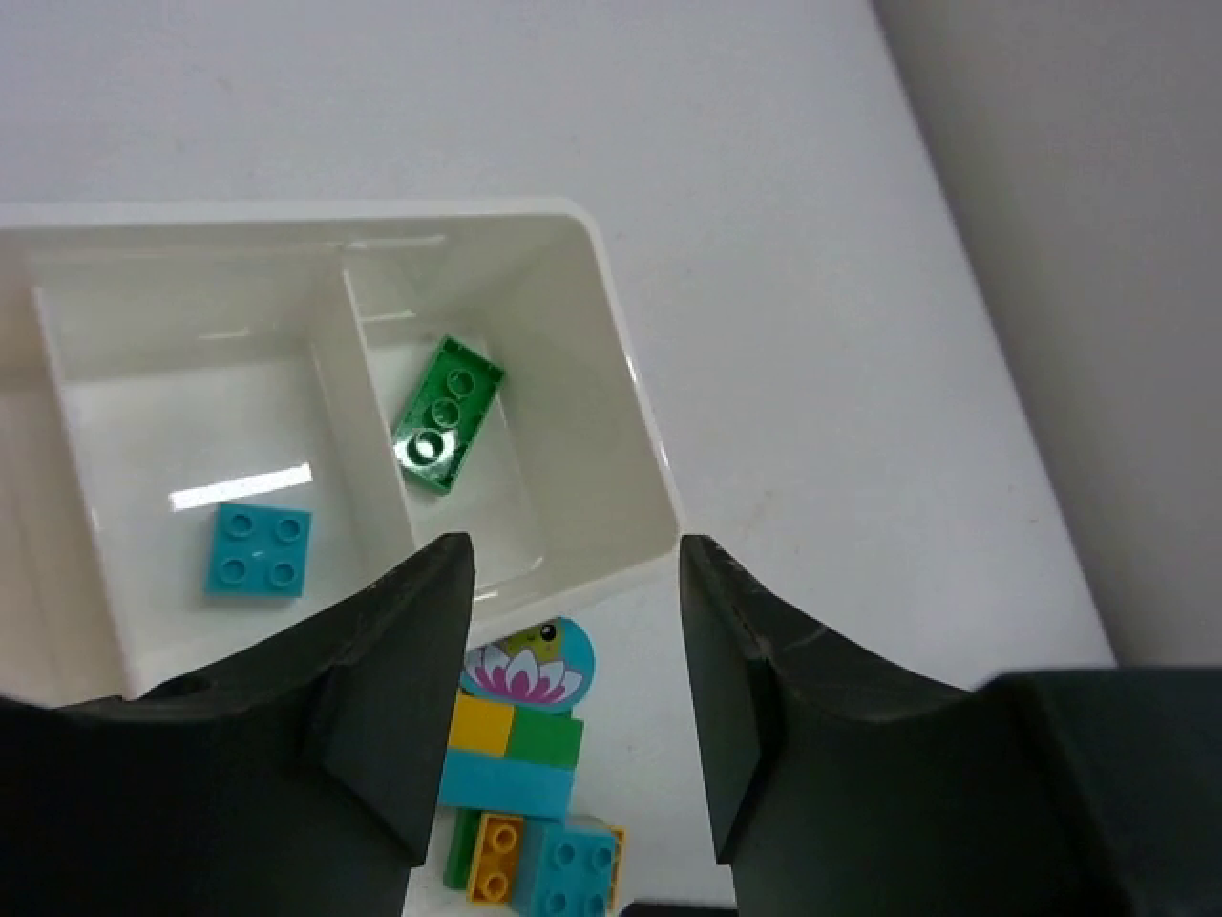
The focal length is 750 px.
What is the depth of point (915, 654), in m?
0.46
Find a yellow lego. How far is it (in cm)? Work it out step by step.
Position in the image: (482, 725)
Edge pixels: (476, 750), (486, 700)
Size in pixels = sqrt((486 - 476)**2 + (750 - 700)**2) = 51 px
Real size ~ 1.9 cm
Distance = focal length * real size / size in pixels = 750 * 1.9 / 51 = 27.9 cm
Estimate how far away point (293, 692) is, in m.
0.07
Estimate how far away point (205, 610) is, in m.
0.27
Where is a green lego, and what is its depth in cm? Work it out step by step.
Position in the image: (447, 409)
Edge pixels: (412, 477), (475, 352)
Size in pixels = sqrt((475 - 412)**2 + (477 - 352)**2) = 140 px
Real size ~ 6.3 cm
Distance = focal length * real size / size in pixels = 750 * 6.3 / 140 = 33.8 cm
